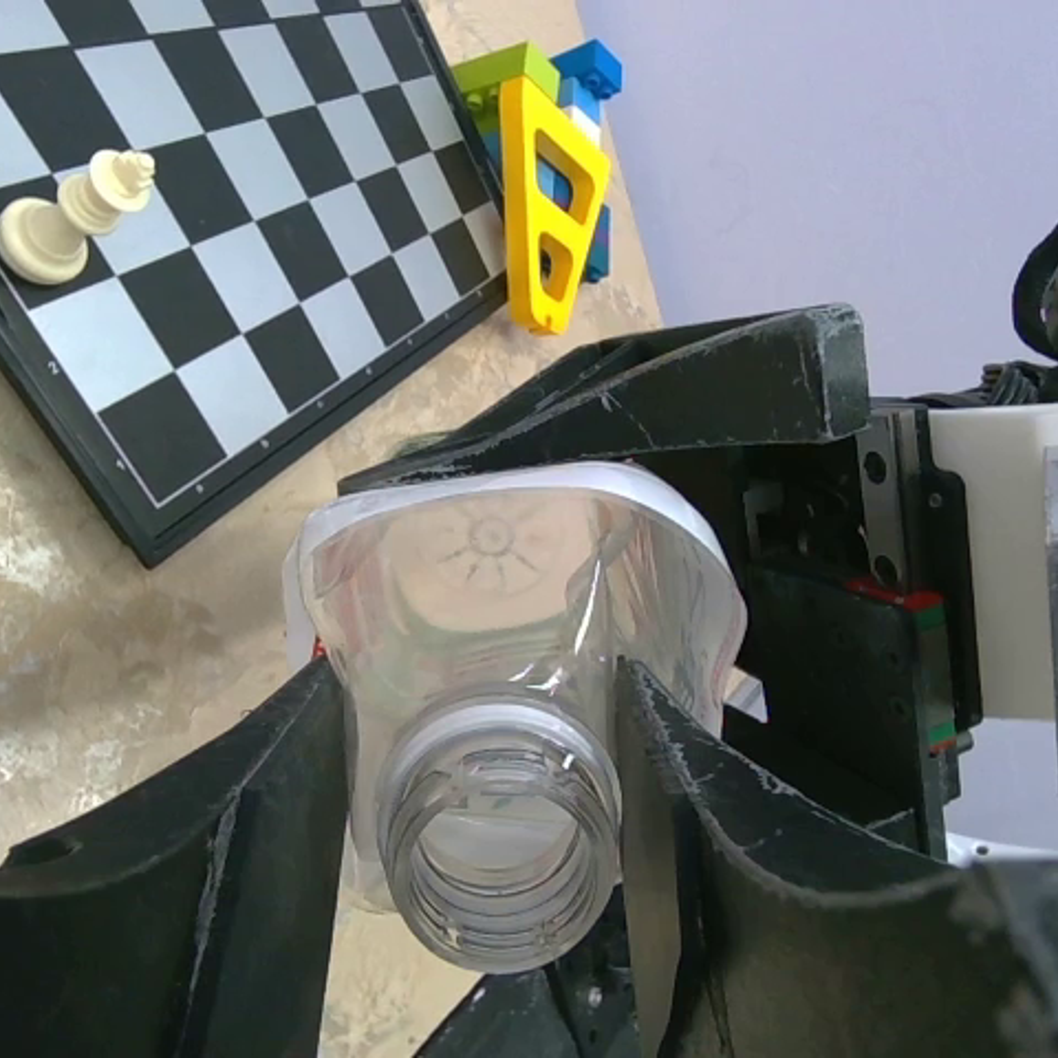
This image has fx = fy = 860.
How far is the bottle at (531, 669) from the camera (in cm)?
14.8
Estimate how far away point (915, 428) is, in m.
0.162
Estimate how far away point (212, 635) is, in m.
0.318
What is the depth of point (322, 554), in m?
0.160
